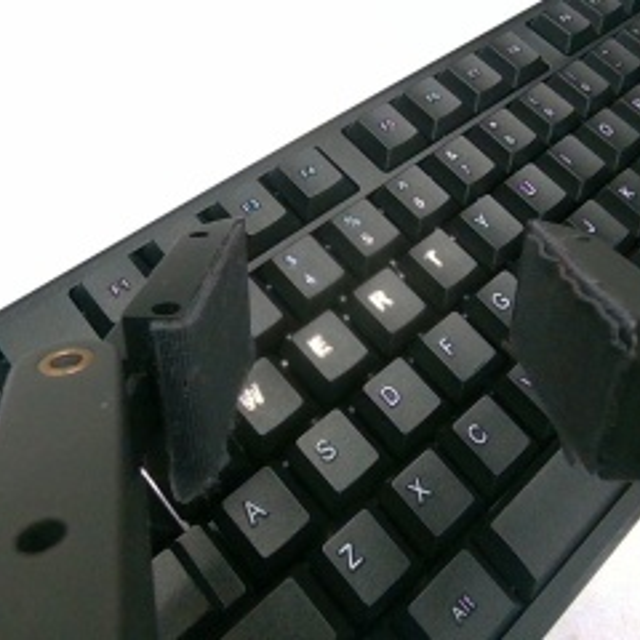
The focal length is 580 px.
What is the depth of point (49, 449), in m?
0.063
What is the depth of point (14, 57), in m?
0.189
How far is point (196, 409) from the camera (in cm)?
8.2
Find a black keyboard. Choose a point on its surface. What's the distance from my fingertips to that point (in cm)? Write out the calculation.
Where the fingertips would meet: pixel (369, 294), depth ~ 10.8 cm
Black keyboard: pixel (404, 521), depth ~ 11.8 cm
Ahead = object depth - fingertip depth = 11.8 - 10.8 = 1.0 cm
Right of the fingertips ~ 0.8 cm
Down from the fingertips ~ 4.6 cm
Total distance = sqrt(ahead**2 + right**2 + down**2) = sqrt(1.0**2 + 0.8**2 + 4.6**2) = 4.8 cm
